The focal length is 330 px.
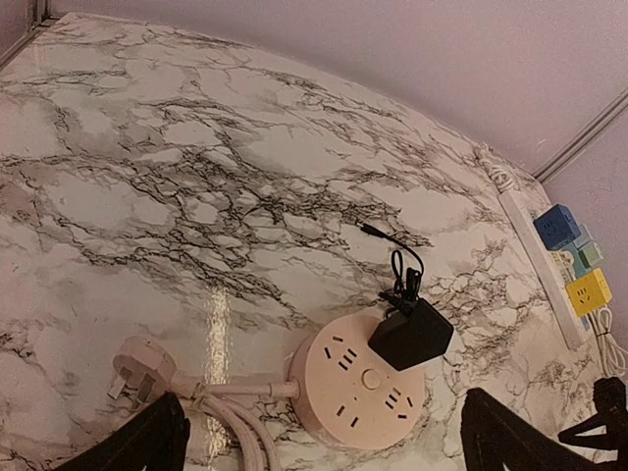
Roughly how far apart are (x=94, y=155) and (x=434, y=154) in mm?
476

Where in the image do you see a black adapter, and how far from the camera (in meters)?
(410, 334), 0.203 meters

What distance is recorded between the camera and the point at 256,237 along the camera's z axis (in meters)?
0.27

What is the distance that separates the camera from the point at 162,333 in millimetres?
198

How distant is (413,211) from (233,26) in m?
0.40

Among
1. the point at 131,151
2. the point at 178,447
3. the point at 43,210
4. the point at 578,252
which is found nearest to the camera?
the point at 178,447

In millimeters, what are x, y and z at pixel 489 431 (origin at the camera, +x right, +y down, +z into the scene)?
(46, 52, 73)

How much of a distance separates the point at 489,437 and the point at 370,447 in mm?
142

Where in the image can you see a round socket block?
[365,389]

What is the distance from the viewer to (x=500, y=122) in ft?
2.10

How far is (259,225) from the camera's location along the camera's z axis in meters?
0.28

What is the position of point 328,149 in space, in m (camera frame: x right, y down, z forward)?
(0.009, -0.109, 0.383)

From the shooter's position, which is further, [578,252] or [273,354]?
[578,252]

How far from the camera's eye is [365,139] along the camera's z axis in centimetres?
43.5

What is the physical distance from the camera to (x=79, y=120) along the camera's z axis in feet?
0.81

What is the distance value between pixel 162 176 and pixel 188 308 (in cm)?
12.2

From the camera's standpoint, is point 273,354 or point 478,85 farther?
point 478,85

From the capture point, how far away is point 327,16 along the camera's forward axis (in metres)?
0.44

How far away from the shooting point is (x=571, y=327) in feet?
1.36
